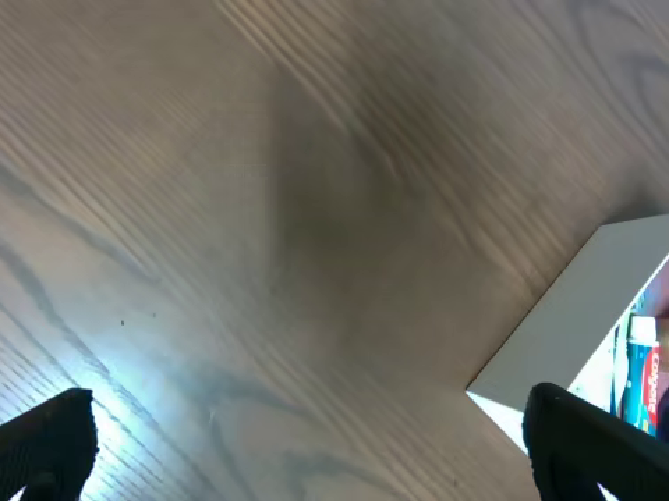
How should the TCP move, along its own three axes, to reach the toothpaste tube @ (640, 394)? Right: 0.276 meters, down: 0.192 meters and forward: 0.205 meters.
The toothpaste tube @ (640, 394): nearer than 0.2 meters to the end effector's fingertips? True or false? False.
